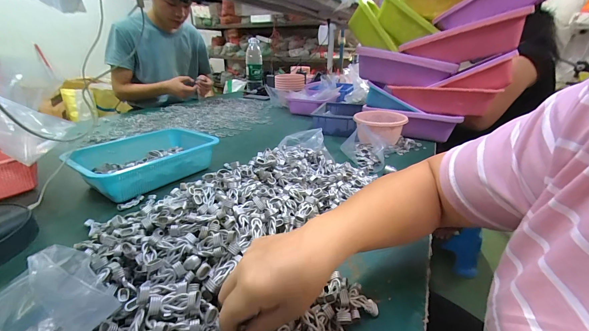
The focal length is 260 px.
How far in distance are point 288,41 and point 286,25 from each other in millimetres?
143

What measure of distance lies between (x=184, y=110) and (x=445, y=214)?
118.0cm

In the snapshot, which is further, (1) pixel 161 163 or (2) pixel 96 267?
(1) pixel 161 163

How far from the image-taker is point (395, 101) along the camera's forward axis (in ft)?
2.630

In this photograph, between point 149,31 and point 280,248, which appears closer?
point 280,248

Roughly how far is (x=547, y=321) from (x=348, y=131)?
691 millimetres

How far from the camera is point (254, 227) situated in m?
0.332

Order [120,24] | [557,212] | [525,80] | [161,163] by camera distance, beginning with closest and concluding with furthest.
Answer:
[557,212] → [161,163] → [525,80] → [120,24]

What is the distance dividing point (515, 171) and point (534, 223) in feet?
0.150

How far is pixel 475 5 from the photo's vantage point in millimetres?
575

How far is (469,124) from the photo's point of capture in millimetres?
908

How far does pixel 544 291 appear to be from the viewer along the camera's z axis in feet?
0.614

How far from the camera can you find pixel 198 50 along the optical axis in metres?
1.477

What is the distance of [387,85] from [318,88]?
55.2cm

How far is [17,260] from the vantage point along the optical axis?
0.361m

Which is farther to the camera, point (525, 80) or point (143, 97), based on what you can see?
point (143, 97)

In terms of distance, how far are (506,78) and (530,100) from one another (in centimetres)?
35.3

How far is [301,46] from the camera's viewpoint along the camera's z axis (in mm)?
2489

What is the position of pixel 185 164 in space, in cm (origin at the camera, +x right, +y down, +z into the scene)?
(-24.0, -0.3, 57.5)

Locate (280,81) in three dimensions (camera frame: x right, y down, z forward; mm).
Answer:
(-64, -396, 1230)

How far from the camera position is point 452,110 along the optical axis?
2.417ft

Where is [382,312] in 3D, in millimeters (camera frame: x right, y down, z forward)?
(96, 162, 286)

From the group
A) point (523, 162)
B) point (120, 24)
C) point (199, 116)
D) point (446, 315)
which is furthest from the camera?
point (120, 24)
